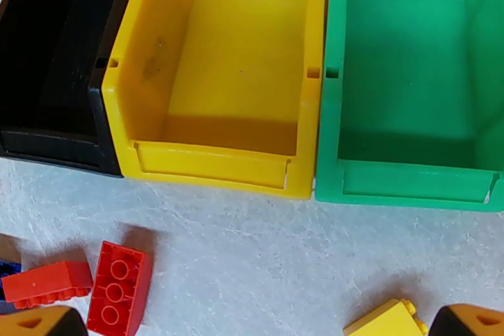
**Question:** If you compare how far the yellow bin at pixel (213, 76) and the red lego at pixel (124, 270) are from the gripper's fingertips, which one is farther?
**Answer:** the yellow bin

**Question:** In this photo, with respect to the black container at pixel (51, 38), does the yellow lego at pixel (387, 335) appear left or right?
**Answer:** right

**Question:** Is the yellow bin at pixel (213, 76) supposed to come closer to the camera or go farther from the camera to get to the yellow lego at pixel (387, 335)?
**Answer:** closer

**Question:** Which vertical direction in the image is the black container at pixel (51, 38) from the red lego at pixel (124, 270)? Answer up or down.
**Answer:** up

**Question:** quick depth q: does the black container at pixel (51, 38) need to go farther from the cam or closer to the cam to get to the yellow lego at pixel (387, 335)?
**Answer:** closer

